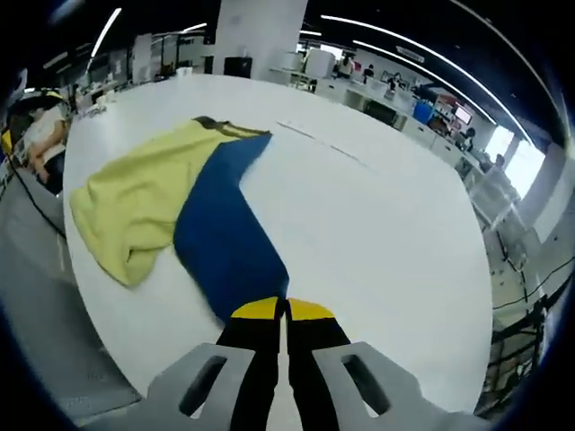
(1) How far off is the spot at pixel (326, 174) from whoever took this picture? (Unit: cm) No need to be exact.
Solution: It's roughly 36 centimeters from the lens.
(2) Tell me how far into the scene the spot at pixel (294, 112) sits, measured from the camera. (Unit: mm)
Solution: The depth is 596 millimeters.
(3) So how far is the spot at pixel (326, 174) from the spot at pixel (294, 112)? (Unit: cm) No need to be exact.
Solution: It comes to 37 centimeters.
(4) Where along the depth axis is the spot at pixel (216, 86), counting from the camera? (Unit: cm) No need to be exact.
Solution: It's 80 centimeters away.
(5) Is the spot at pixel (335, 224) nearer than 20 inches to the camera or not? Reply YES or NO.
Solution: YES
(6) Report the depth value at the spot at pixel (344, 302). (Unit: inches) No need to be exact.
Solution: Roughly 8 inches.
